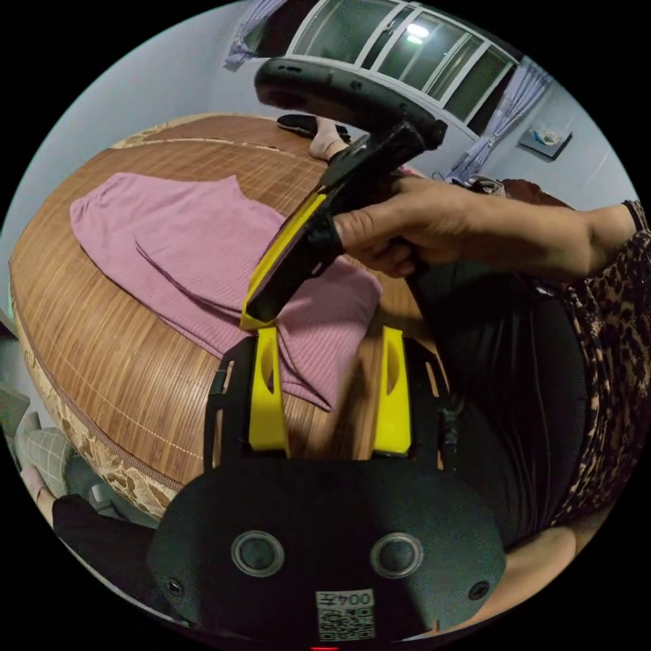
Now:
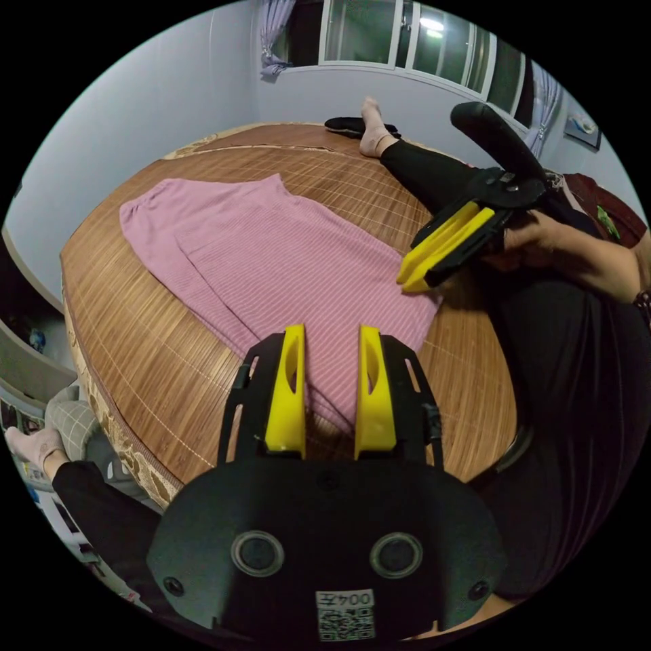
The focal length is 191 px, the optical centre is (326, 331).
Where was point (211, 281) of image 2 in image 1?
[180, 287]
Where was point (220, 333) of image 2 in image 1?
[194, 337]
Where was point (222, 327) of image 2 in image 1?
[198, 330]
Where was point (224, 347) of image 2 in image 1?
[200, 350]
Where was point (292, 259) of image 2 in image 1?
[254, 264]
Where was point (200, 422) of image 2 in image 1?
[189, 423]
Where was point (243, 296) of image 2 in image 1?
[213, 301]
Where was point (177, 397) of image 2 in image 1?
[161, 404]
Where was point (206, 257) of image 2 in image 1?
[170, 262]
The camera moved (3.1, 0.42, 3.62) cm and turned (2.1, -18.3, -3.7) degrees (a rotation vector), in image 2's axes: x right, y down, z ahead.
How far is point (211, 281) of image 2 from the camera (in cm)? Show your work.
Match in image 1: (180, 287)
Lens distortion: too large to triangulate
Estimated depth ≈ 20.1 cm
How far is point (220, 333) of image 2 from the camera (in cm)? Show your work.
Match in image 1: (194, 337)
Lens distortion: too large to triangulate
Estimated depth ≈ 18.6 cm
